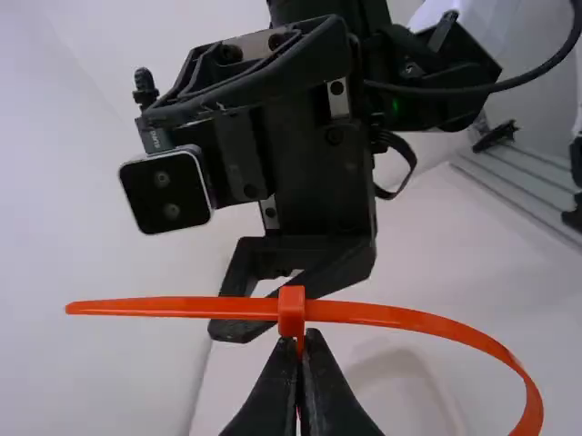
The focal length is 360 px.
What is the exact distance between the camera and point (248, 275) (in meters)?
0.154

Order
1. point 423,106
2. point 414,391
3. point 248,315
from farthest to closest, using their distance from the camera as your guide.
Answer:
1. point 414,391
2. point 423,106
3. point 248,315

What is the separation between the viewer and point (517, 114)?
0.842 meters

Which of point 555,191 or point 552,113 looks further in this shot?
point 552,113

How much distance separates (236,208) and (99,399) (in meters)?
0.610

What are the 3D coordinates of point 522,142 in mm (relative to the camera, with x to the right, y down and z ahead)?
(502, -178, 790)

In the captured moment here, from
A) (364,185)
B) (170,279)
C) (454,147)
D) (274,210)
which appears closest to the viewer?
(364,185)

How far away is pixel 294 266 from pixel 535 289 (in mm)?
471

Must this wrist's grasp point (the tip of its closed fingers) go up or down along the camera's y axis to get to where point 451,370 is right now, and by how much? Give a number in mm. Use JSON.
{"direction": "down", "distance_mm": 158}

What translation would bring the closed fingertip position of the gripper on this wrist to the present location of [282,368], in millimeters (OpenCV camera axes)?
(-4, -5, -23)

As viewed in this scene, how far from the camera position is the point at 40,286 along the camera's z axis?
49.0 cm

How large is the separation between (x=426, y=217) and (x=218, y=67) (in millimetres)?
715

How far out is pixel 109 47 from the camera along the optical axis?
2.746 ft

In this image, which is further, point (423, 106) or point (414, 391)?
point (414, 391)

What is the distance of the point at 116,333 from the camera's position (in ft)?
1.873

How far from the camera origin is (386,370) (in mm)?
484

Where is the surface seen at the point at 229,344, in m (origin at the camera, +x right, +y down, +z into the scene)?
(-0.147, 0.262, 0.752)

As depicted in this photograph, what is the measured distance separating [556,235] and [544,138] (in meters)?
0.318

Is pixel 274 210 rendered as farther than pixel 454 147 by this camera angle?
No

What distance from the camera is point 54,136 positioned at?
25.88 inches

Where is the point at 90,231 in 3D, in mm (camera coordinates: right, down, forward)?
(-370, 17, 626)

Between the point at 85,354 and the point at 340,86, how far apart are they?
53.8 centimetres

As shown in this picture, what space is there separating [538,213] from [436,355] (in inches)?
12.01

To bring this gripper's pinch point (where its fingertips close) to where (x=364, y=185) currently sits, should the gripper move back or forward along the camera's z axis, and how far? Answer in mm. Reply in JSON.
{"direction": "forward", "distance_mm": 60}

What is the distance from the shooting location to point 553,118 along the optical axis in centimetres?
83.2

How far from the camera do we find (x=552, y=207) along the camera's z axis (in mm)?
573

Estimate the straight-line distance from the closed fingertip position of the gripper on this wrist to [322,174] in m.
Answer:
0.089
